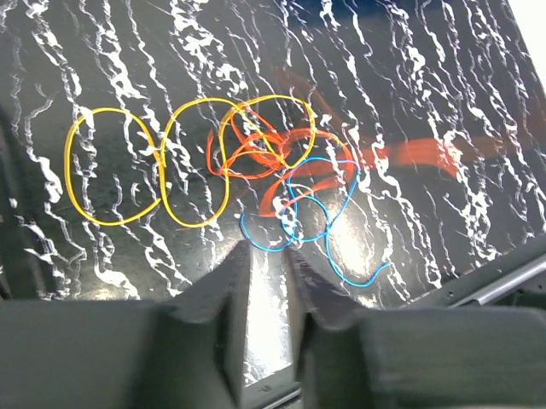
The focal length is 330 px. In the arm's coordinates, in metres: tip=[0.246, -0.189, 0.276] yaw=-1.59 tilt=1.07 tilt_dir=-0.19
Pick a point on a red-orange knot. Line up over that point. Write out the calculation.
Red-orange knot: pixel (256, 152)
Where the gripper would land: (207, 260)
Error right in the image ≈ 0.056 m
Error up in the image ≈ 0.142 m
Image right, in the arm's axes = (cos(yaw), sin(yaw)) = (cos(-1.59), sin(-1.59)) = (-0.019, -1.000)
Image up, in the arm's axes = (-sin(yaw), cos(yaw)) = (1.000, -0.019)
Move = error right × image right + error up × image up = 0.056 × (-0.019, -1.000) + 0.142 × (1.000, -0.019) = (0.141, -0.059) m
Goal = tip + move = (0.246, -0.189) + (0.141, -0.059) = (0.387, -0.248) m
Distance to move = √(0.141² + (-0.059)²) = 0.153 m
Lined up to begin with (within 0.02 m)? 0.153 ≥ 0.02, so no
